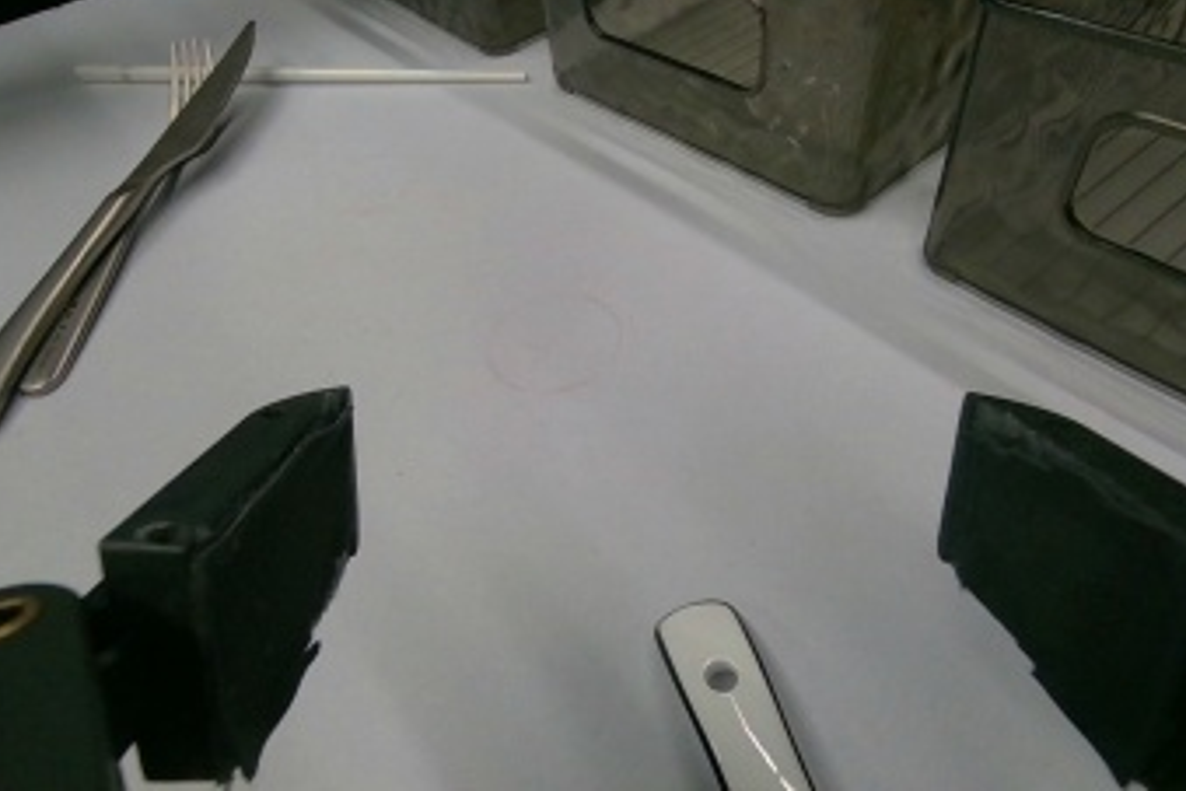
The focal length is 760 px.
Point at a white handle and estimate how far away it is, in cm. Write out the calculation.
Position in the image: (739, 705)
Endpoints: (695, 721), (772, 687)
Apparent size = sqrt((772 - 695)^2 + (721 - 687)^2) = 84 px
True size ≈ 1.5 cm
Depth = focal length * true size / apparent size = 760 * 1.5 / 84 = 13.6 cm
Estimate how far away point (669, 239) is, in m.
0.243
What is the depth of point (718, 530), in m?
0.172
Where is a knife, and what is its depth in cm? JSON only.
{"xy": [113, 215], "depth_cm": 27.7}
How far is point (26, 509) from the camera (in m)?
0.206
